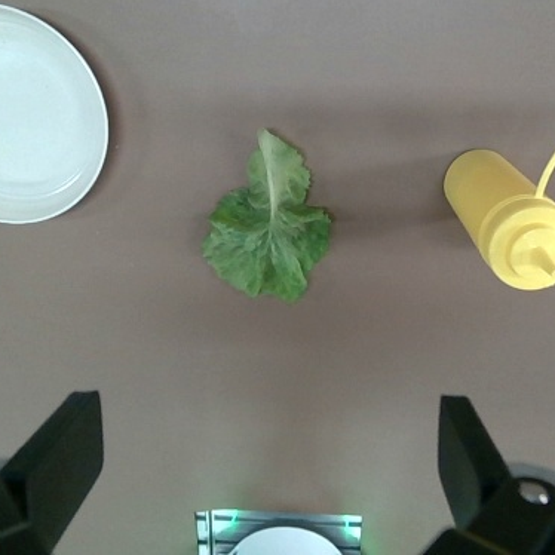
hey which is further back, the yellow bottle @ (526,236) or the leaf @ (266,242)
The leaf
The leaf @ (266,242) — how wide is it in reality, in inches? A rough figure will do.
Roughly 4 in
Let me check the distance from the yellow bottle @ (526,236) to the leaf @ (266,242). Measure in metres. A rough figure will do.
Roughly 0.25 m
